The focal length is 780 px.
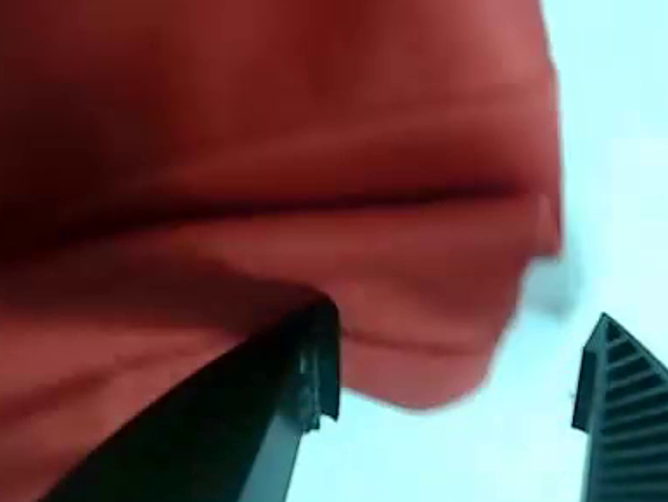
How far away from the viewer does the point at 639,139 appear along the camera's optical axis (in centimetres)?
9.8

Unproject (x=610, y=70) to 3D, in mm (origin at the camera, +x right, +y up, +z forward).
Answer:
(33, 22, 92)

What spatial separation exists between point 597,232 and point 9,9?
0.268 ft

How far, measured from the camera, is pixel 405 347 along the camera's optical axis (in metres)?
0.131

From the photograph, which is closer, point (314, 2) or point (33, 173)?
point (314, 2)

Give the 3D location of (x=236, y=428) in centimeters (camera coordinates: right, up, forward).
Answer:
(-1.2, -2.3, 10.2)

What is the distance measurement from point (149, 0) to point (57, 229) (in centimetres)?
4.1

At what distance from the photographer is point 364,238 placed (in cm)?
11.1

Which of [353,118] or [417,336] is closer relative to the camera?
[353,118]

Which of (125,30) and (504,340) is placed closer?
(125,30)

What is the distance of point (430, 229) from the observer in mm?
108

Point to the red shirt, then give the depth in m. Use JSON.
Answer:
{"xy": [158, 118], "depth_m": 0.102}

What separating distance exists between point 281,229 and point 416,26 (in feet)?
0.122

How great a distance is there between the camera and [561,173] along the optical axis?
104 millimetres

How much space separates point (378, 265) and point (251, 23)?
0.040m

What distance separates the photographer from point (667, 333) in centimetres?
12.5

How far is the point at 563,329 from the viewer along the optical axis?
0.127 metres

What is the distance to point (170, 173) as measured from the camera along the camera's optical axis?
0.108 meters
